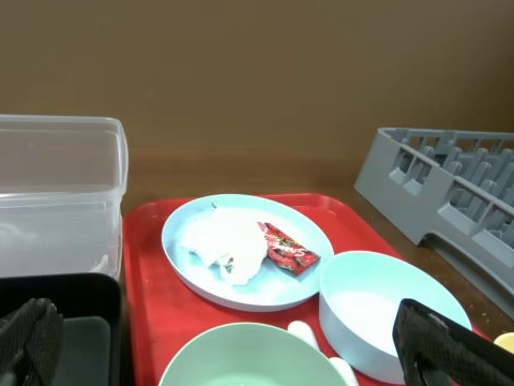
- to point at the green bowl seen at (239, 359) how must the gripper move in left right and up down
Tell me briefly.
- Approximately 0.8 cm right and 14.8 cm down.
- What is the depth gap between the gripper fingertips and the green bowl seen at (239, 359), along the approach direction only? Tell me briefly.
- Something like 10.3 cm.
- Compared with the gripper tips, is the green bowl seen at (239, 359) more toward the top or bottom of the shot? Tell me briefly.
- The green bowl seen at (239, 359) is closer to the bottom edge than the gripper tips.
